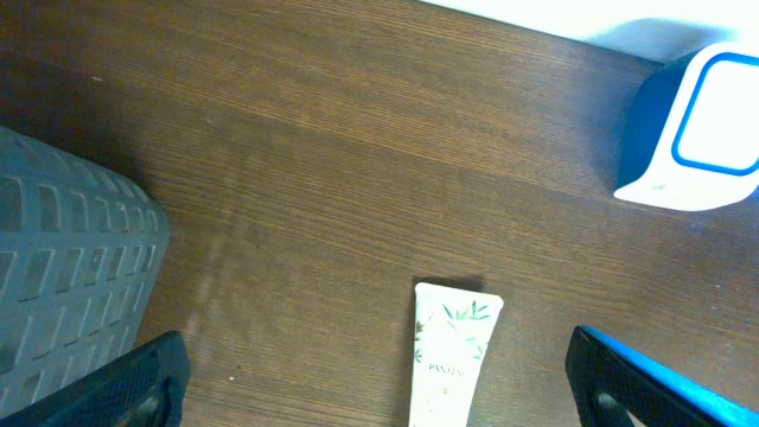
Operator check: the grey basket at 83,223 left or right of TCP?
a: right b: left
b
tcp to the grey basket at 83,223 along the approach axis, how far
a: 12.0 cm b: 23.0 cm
a
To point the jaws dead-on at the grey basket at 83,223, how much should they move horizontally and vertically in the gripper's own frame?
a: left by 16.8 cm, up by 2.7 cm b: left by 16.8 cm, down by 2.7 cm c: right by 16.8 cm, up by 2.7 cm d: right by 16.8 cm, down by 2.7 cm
b
